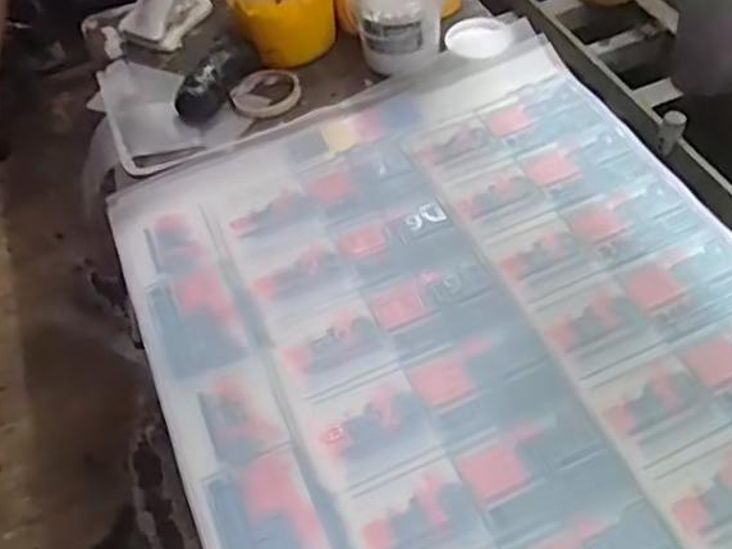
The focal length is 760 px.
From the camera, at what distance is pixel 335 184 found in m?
0.907

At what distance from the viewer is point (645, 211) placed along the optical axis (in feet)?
2.757

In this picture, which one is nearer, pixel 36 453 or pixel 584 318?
pixel 584 318

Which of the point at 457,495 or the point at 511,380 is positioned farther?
the point at 511,380

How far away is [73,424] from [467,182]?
4.119ft

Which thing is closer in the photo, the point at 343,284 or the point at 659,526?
the point at 659,526

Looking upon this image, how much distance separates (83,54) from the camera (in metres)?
2.470

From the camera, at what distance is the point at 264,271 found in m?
0.834

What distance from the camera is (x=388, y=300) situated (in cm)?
78.9

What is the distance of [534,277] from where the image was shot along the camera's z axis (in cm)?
79.5

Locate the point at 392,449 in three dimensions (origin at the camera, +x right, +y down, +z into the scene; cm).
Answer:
(2.4, 16.0, 69.2)

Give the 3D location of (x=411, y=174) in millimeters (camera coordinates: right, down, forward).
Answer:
(55, -121, 911)

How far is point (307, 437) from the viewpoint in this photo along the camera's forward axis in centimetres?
70.7

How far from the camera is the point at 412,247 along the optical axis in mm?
834

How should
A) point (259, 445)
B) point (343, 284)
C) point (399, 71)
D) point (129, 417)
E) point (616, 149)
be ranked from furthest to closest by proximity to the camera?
point (129, 417)
point (399, 71)
point (616, 149)
point (343, 284)
point (259, 445)

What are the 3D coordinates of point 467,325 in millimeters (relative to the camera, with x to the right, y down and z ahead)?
(104, 52, 768)

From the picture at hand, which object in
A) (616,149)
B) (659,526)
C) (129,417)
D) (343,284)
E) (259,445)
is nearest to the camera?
(659,526)

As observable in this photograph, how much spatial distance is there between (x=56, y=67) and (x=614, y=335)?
90.14 inches

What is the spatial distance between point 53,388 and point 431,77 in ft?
4.157

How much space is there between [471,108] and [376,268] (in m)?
0.296

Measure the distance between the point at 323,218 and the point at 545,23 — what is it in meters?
0.480

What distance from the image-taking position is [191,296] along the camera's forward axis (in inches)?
32.62

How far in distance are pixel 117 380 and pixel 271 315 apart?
1.118 m
